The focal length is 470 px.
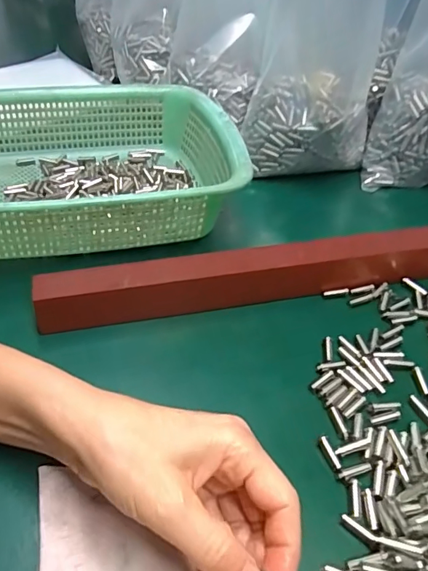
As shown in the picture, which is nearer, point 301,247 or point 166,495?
point 166,495

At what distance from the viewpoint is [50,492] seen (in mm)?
259

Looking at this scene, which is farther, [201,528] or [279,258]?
[279,258]

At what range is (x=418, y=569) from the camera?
24.5cm

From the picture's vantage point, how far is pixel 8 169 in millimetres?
491

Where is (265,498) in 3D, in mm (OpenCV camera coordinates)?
(22, 94, 217)

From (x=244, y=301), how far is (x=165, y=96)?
270 millimetres

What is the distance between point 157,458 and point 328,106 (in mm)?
402

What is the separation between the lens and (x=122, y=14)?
655mm

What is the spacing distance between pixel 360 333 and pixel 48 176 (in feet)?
1.145

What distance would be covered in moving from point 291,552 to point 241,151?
1.009 feet

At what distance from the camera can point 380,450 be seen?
29.7 centimetres

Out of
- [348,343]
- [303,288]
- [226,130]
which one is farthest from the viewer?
[226,130]

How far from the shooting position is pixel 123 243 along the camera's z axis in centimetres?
40.1

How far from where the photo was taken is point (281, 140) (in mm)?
491

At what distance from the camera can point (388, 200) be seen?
0.530 meters

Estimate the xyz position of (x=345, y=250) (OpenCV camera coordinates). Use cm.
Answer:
(10.2, -2.8, 38.0)

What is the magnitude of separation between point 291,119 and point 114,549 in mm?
408

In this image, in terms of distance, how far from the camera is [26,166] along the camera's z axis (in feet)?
1.615

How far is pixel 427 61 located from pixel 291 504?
45.5 centimetres

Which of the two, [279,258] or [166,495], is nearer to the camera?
[166,495]

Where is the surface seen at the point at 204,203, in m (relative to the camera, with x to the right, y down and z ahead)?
(-0.009, -0.069, 0.389)

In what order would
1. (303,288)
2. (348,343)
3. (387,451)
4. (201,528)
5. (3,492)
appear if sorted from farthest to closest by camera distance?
(303,288) > (348,343) > (387,451) > (3,492) > (201,528)
